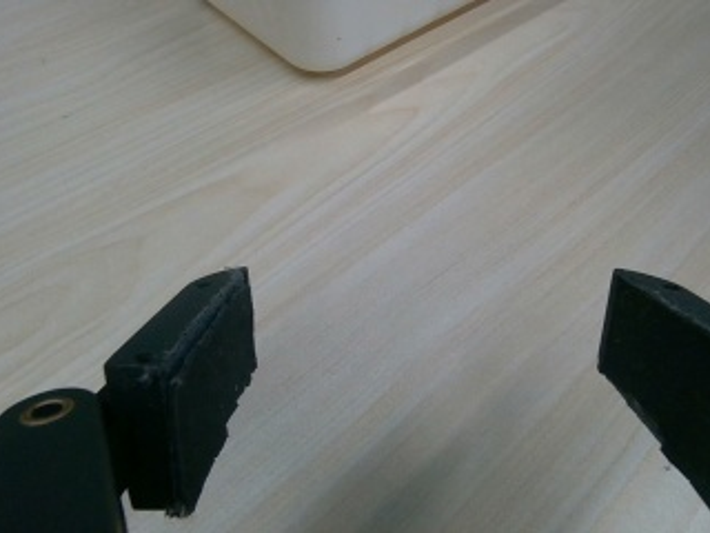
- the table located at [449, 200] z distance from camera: 19.6 cm.
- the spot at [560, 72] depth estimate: 24.1 cm.
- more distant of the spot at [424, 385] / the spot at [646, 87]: The spot at [646, 87].
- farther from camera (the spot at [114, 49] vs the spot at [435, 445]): The spot at [114, 49].
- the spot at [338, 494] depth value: 13.8 cm.
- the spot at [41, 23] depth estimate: 28.5 cm.
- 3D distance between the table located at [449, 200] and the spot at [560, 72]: 10.9 cm.
